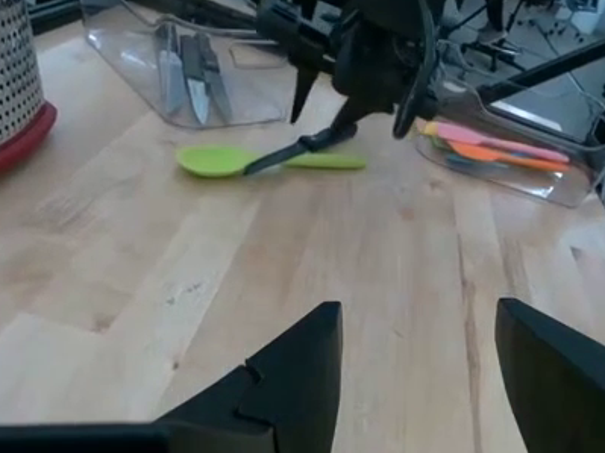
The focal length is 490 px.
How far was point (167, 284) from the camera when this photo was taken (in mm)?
344

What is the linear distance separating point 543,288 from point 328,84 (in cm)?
41.3

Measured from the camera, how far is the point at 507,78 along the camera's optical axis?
0.69 m

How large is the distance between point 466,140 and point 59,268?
48.1 cm

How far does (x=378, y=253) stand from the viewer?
424mm

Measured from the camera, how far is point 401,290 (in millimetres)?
395

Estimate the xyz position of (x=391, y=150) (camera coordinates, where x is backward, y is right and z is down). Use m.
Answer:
(-0.588, 0.109, -0.092)

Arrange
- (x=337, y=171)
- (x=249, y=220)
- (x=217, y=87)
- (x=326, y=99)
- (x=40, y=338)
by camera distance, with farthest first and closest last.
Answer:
(x=326, y=99) > (x=217, y=87) > (x=337, y=171) > (x=249, y=220) > (x=40, y=338)

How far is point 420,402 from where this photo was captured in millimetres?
313

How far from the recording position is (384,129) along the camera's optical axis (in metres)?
0.63

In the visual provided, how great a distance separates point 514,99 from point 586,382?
794mm

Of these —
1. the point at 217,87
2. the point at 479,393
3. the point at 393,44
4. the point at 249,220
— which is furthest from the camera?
the point at 217,87

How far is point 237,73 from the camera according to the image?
633 mm

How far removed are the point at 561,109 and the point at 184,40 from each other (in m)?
0.58

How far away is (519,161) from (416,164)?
15.8 cm

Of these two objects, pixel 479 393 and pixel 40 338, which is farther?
pixel 479 393

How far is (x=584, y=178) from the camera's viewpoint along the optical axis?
0.66 metres

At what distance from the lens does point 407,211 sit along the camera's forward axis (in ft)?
1.61

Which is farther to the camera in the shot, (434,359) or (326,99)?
(326,99)

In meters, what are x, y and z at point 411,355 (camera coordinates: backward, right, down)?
(-0.343, 0.078, 0.092)

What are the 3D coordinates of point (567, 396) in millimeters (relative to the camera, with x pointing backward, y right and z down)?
(-68, 39, 25)

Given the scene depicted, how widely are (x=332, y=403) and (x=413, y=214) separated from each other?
411 millimetres

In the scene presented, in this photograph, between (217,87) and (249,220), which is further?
(217,87)
